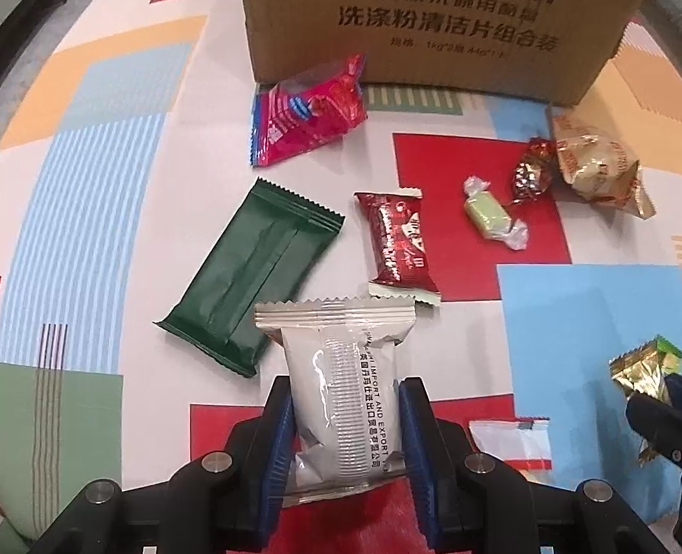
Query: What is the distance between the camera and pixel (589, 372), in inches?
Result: Estimated at 6.8in.
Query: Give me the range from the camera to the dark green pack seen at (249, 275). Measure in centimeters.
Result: That's 17.9cm.
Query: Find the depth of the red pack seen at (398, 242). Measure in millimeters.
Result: Around 177mm.
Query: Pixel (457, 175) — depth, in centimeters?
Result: Roughly 21.5cm from the viewpoint.
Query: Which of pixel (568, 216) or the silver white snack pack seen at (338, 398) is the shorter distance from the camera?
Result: Closer: the silver white snack pack seen at (338, 398)
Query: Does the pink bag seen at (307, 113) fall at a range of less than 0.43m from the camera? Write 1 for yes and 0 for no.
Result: 1
